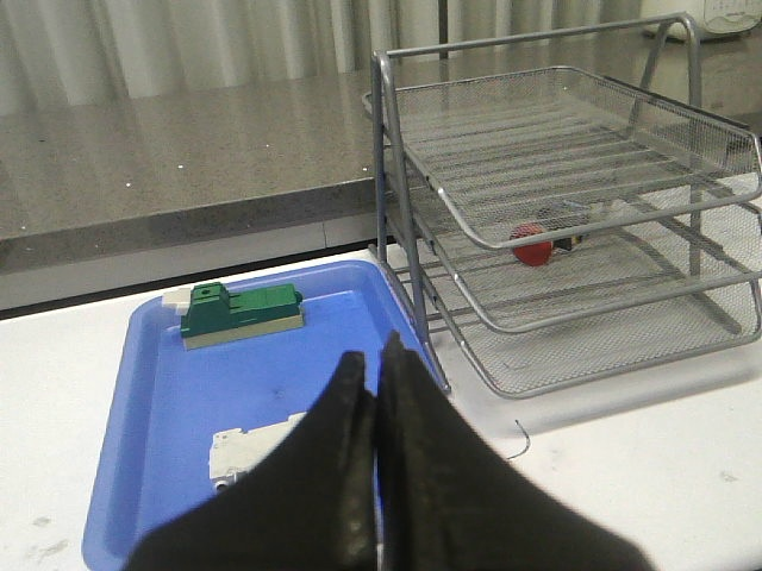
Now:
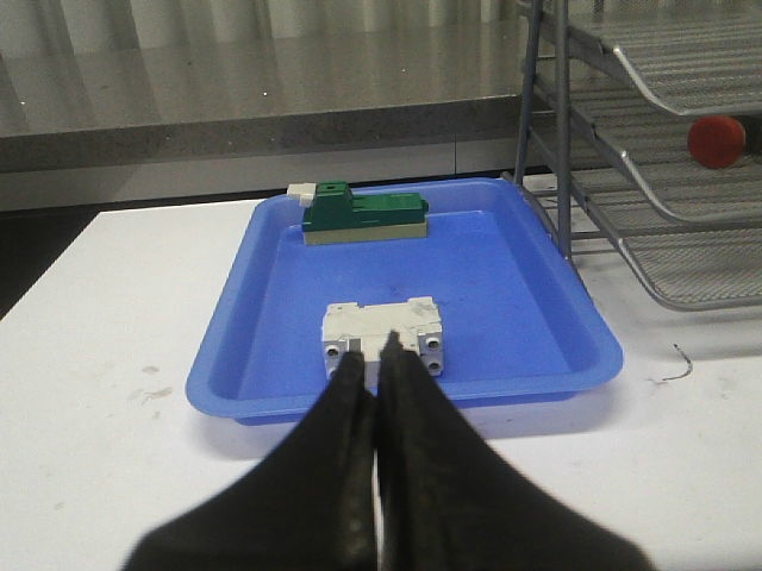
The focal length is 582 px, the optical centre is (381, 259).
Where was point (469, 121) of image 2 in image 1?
[334, 203]
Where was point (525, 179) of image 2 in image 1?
[389, 249]
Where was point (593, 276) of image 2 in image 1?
[450, 354]
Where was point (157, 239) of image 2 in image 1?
[30, 358]
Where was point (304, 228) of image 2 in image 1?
[183, 335]
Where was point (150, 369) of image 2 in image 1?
[42, 520]
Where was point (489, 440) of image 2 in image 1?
hidden
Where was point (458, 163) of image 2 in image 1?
[329, 239]
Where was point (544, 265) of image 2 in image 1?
hidden
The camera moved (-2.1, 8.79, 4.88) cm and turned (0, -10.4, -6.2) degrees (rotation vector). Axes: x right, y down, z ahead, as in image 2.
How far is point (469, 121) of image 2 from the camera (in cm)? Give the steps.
Match in image 1: (334, 203)
Lens distortion: small
Without the rotation = (334, 203) rotated by (0, 10.4, 6.2) degrees = (446, 204)
Shift in y = 204 − 121 = 83 px
Pixels from centre = 204 − 259 = -55 px
Depth = (focal length × move down − pixels from centre × move ahead) ÷ shift = (582 × 8.79 − (-55) × 4.88) ÷ 83 = (5115.78 − (-268.4)) ÷ 83 = 5384.18 ÷ 83 = 64.9 cm
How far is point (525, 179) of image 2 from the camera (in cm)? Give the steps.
Match in image 1: (389, 249)
Lens distortion: small
Without the rotation = (389, 249) rotated by (0, 10.4, 6.2) degrees = (497, 256)
Shift in y = 256 − 179 = 77 px
Pixels from centre = 256 − 259 = -3 px
Depth = (focal length × move down − pixels from centre × move ahead) ÷ shift = (582 × 8.79 − (-3) × 4.88) ÷ 77 = (5115.78 − (-14.64)) ÷ 77 = 5130.42 ÷ 77 = 66.6 cm
